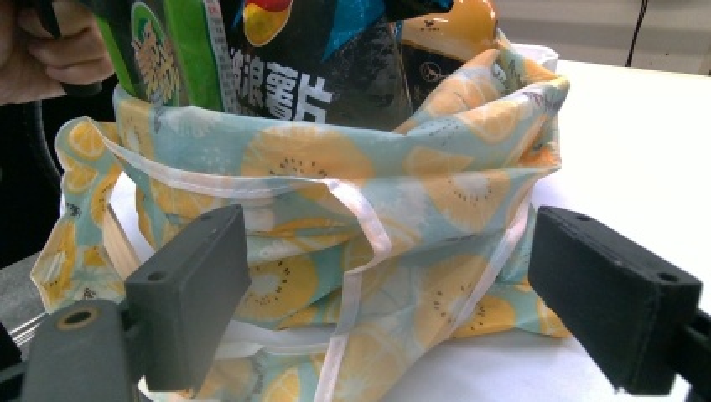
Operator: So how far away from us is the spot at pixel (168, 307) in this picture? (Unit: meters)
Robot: roughly 0.064 meters
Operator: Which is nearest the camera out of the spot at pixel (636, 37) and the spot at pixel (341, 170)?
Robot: the spot at pixel (341, 170)
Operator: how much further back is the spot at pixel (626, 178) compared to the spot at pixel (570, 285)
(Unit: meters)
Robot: roughly 0.182 meters
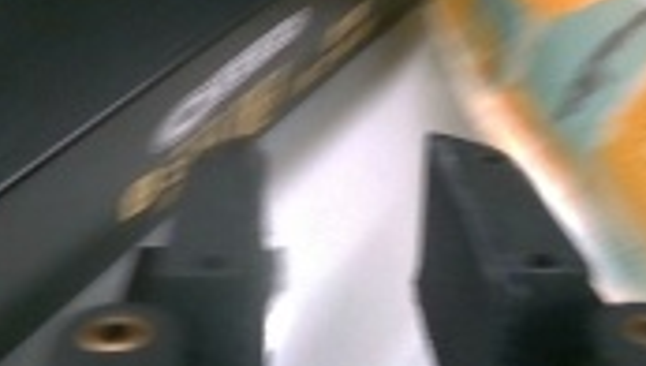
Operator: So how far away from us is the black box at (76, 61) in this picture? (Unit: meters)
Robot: roughly 0.131 meters
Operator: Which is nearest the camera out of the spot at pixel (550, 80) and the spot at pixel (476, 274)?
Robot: the spot at pixel (476, 274)
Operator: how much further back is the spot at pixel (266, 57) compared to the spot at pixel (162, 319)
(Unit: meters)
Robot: roughly 0.094 meters
